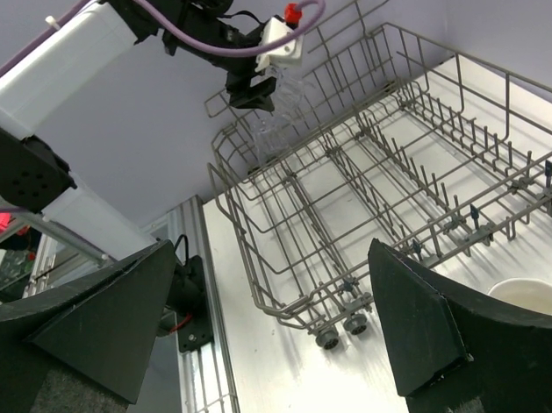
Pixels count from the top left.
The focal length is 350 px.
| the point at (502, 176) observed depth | 549 millimetres. |
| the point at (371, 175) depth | 670 millimetres. |
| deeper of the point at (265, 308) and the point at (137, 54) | The point at (137, 54). |
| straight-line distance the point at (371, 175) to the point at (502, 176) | 218 millimetres. |
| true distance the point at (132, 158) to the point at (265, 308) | 515 millimetres. |
